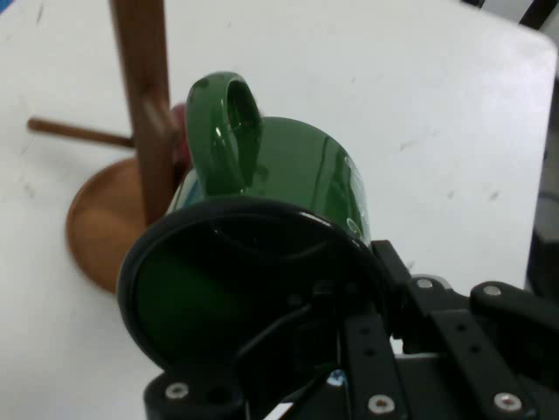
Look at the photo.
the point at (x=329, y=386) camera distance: 4.4 inches
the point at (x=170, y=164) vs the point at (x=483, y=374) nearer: the point at (x=483, y=374)
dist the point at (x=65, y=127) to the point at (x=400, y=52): 16.7 inches
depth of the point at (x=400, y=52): 24.0 inches
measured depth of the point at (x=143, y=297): 6.8 inches
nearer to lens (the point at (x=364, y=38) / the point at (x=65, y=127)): the point at (x=65, y=127)
